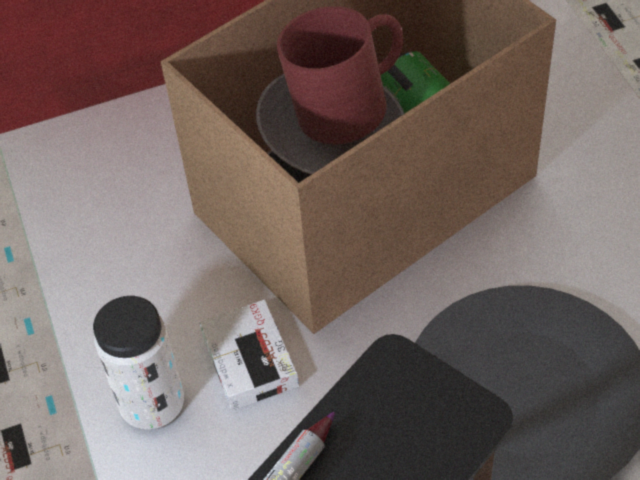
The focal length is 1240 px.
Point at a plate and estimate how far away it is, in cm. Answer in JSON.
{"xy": [547, 379], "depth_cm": 115.0}
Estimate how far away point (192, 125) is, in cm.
115.0
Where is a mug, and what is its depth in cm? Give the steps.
Position in the image: (343, 87)
Opposite edges: (322, 142), (346, 8)
Apparent size = √((346 - 322)² + (142 - 8)²) = 136 px
Actual size ≈ 12.5 cm
Distance from the camera = focal length · actual size / apparent size = 1240 · 12.5 / 136 = 114.0 cm
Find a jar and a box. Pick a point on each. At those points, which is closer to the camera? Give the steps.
Jar: at (138, 362), depth ≈ 105.1 cm
Box: at (249, 354), depth ≈ 115.8 cm
Comparison: 105.1 < 115.8
Closer to the camera: jar
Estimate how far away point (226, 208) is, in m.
1.20
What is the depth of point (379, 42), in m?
1.32
